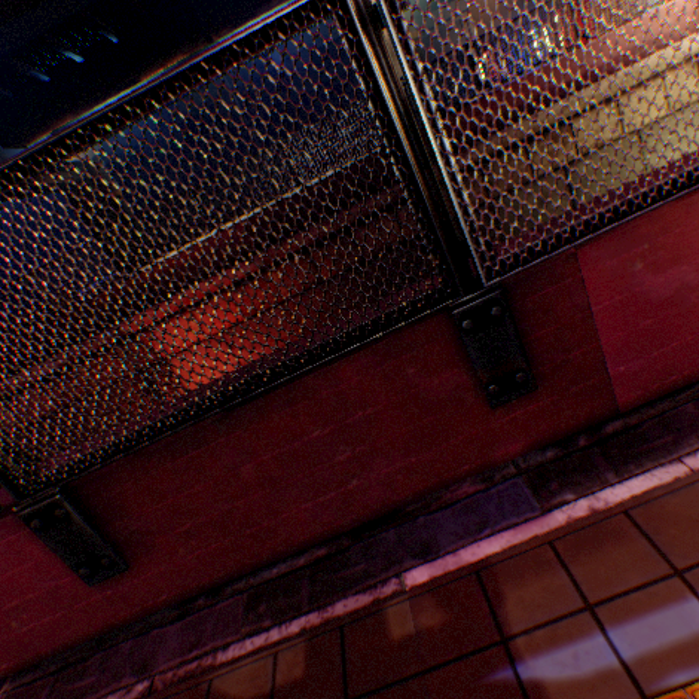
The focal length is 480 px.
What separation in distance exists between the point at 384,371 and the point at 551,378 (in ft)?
2.77

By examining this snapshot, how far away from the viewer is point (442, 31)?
130 ft

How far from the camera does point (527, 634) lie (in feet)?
5.92

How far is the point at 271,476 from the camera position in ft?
8.10

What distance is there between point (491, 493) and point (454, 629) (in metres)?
0.69

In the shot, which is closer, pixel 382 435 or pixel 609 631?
pixel 609 631

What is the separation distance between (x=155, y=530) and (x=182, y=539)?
0.15m

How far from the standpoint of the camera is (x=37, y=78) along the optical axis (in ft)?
65.4

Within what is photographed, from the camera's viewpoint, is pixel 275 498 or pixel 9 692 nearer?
pixel 275 498

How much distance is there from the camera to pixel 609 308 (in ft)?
7.36

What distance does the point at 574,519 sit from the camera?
2123mm

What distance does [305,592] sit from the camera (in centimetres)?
243

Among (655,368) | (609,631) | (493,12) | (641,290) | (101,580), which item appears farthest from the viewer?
(493,12)

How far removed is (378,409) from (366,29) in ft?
5.23

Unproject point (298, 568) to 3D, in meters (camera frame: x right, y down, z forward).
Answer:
(-0.27, 1.18, 2.56)

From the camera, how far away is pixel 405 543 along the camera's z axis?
240 cm

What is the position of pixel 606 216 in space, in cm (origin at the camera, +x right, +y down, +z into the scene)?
(102, -53, 189)

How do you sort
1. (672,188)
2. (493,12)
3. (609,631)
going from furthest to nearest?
1. (493,12)
2. (672,188)
3. (609,631)

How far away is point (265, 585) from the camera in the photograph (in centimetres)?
256

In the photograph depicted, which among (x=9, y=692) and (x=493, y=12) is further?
(x=493, y=12)

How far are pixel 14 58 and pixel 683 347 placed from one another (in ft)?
79.7

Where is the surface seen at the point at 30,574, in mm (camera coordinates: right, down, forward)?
(-1731, 1227, 2596)

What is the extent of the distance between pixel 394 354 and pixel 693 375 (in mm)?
1563
